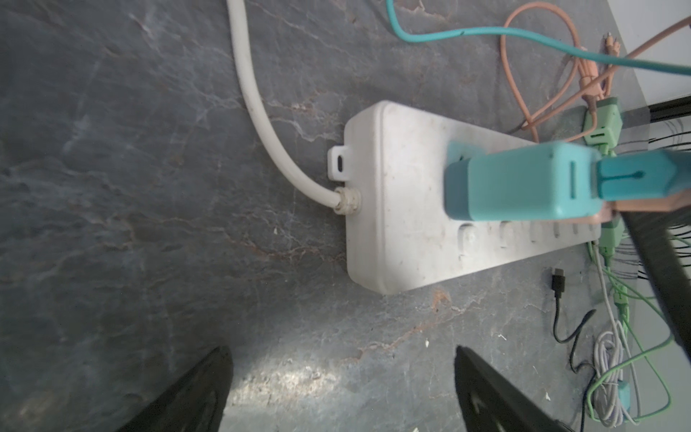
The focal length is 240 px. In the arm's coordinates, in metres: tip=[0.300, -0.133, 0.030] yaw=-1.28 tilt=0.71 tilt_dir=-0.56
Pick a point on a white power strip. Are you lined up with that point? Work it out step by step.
White power strip: pixel (411, 248)
Going straight down, the gripper lands at: (314, 328)
Offset right in the image ≈ 0.033 m
Offset up in the image ≈ 0.038 m
Image right, in the arm's axes = (cos(yaw), sin(yaw)) = (cos(-1.28), sin(-1.28)) = (0.287, -0.958)
Image up, in the arm's axes = (-sin(yaw), cos(yaw)) = (0.958, 0.287)
Move = offset right · image right + offset up · image up = 0.033 · (0.287, -0.958) + 0.038 · (0.958, 0.287) = (0.046, -0.021) m
Goal = tip + move = (0.300, -0.133) + (0.046, -0.021) = (0.346, -0.154) m
Distance to move = √(0.046² + (-0.021)²) = 0.051 m
Lined up (within 0.02 m)? 0.051 ≥ 0.02, so no
